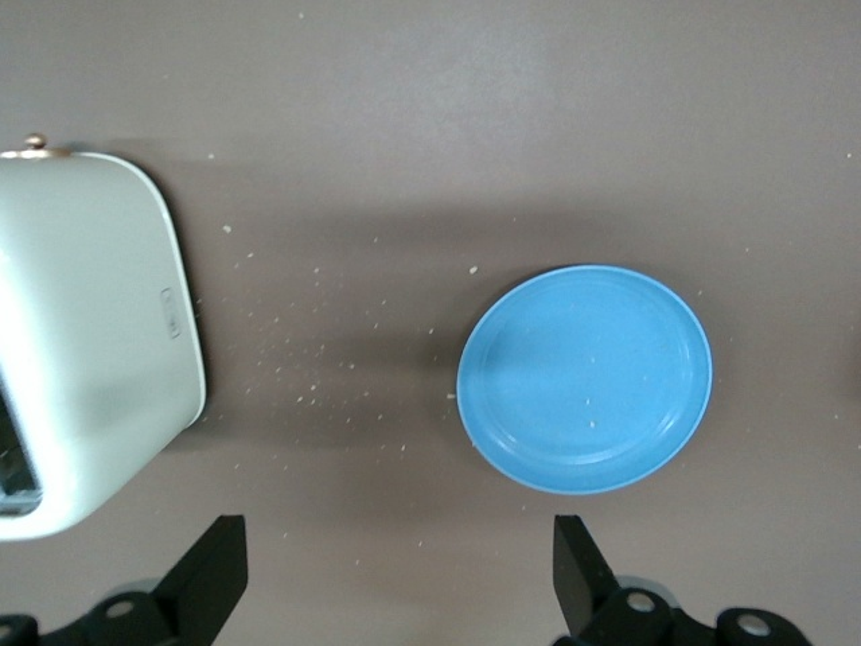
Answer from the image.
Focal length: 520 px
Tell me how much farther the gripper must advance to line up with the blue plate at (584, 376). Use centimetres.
It's 26.3cm.
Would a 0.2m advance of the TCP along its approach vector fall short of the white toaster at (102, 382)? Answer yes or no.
no
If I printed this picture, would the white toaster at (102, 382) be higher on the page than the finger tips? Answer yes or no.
Yes.
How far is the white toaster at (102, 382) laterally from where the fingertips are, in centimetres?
Approximately 19.4cm to the left.
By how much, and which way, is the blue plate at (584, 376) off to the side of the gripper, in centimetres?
For the blue plate at (584, 376): 13.2cm to the right.
